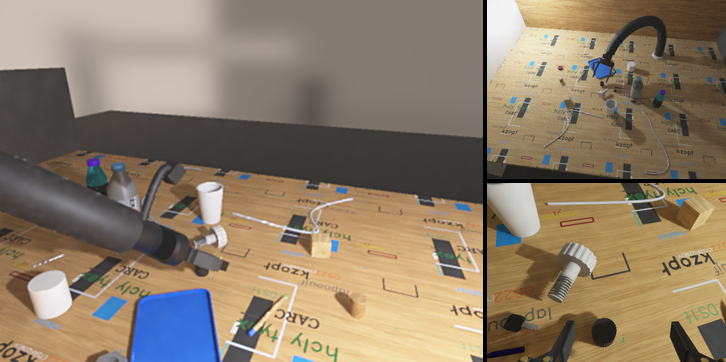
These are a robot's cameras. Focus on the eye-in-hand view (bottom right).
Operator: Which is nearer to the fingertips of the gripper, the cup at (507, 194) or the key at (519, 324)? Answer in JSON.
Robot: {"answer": "key"}
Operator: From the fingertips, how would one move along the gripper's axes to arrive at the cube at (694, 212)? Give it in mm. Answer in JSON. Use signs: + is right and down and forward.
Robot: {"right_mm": 121, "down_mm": -109, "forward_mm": 160}
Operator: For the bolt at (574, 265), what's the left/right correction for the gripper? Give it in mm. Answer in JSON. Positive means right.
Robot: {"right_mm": -59}
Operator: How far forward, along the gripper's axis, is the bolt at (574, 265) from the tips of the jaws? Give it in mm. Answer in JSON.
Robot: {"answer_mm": 63}
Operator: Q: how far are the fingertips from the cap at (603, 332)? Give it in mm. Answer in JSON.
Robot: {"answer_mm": 26}
